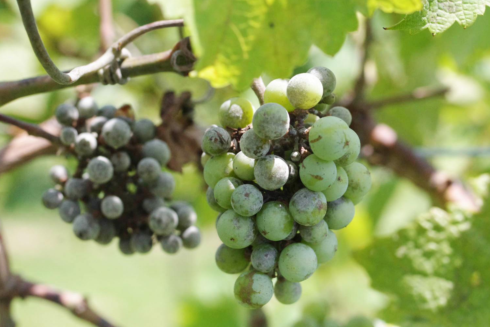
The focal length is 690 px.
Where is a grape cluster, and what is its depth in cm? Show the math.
Pixel: (282, 184)
Edges: (260, 306), (302, 74)
Size in pixels = √((302 - 260)² + (306 - 74)²) = 236 px
True size ≈ 8.1 cm
Distance from the camera = focal length × true size / size in pixels = 690 × 8.1 / 236 = 23.7 cm
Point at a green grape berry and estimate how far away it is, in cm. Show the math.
Pixel: (297, 262)
Edges: (283, 276), (312, 248)
Size in pixels = √((312 - 283)² + (276 - 248)²) = 40 px
True size ≈ 1.3 cm
Distance from the camera = focal length × true size / size in pixels = 690 × 1.3 / 40 = 22.4 cm
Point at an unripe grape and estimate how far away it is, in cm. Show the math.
Pixel: (329, 138)
Edges: (329, 116), (329, 160)
Size in pixels = 160 - 116 = 44 px
True size ≈ 1.4 cm
Distance from the camera = focal length × true size / size in pixels = 690 × 1.4 / 44 = 22.0 cm
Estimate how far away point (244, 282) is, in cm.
23.8
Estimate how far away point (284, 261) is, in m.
0.235
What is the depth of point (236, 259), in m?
0.250
